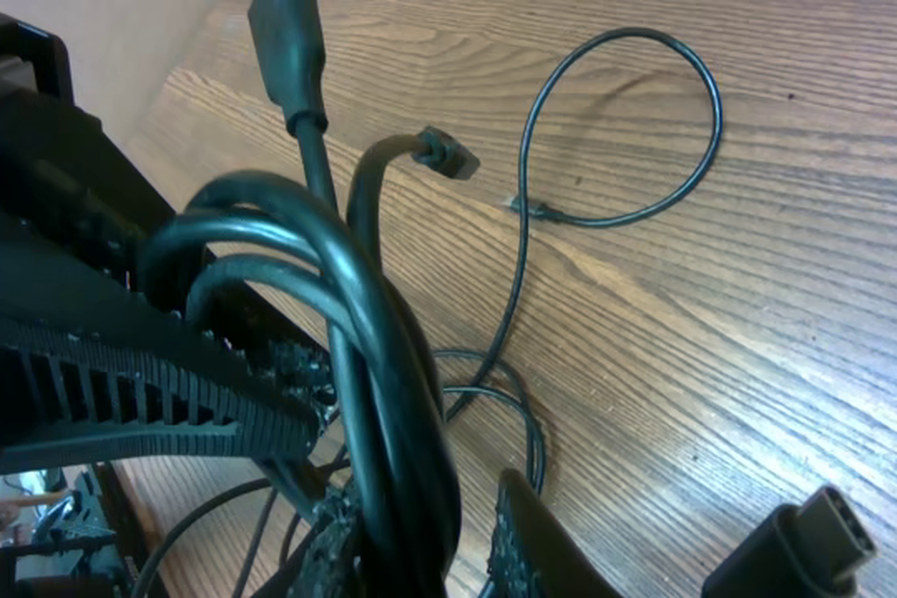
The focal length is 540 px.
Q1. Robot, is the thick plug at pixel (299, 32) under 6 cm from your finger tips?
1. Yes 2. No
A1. 2

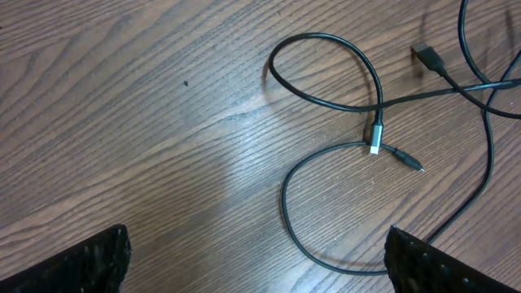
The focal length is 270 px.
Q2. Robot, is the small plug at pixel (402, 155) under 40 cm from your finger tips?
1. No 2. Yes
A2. 2

